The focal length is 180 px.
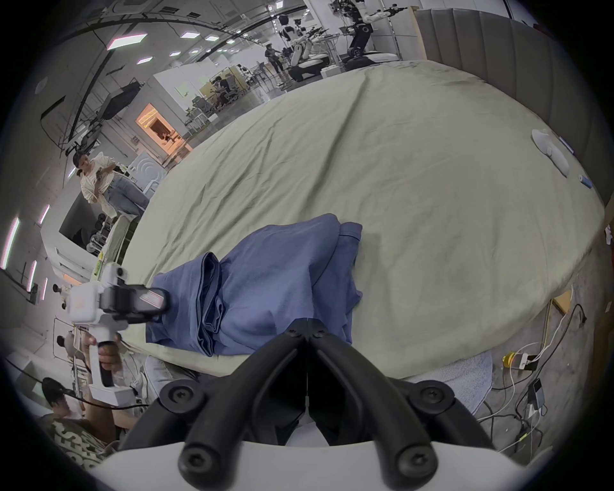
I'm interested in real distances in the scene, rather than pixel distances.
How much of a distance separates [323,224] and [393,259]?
8.5 centimetres

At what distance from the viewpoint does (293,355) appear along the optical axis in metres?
0.07

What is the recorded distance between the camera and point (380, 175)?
9.53 inches

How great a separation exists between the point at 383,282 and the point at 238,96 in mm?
7483

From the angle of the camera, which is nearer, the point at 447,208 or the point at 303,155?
the point at 447,208

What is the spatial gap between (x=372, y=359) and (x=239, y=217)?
0.31 m

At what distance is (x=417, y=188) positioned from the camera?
0.21 metres

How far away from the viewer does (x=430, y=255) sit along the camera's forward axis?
6.51 inches

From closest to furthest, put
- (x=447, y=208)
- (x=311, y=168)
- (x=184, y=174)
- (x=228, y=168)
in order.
(x=447, y=208) < (x=311, y=168) < (x=228, y=168) < (x=184, y=174)

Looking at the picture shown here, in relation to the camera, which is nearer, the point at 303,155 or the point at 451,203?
the point at 451,203

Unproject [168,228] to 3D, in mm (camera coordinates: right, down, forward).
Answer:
(-447, -58, 476)

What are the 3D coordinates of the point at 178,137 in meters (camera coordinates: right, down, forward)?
(-5.132, -4.348, 5.226)

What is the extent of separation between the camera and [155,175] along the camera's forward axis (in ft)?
6.69

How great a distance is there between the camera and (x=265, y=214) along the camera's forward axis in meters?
0.30

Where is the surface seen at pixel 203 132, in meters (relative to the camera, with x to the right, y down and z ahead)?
(-2.936, -3.234, 3.988)

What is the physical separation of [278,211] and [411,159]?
0.23 m

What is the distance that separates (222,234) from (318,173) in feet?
0.68

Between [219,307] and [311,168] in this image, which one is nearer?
[219,307]

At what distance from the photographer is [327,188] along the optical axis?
0.27 m

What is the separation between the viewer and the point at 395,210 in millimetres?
207

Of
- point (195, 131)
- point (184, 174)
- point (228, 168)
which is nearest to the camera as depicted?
point (228, 168)

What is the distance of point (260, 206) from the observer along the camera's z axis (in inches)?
12.32

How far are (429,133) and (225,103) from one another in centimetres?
745.0
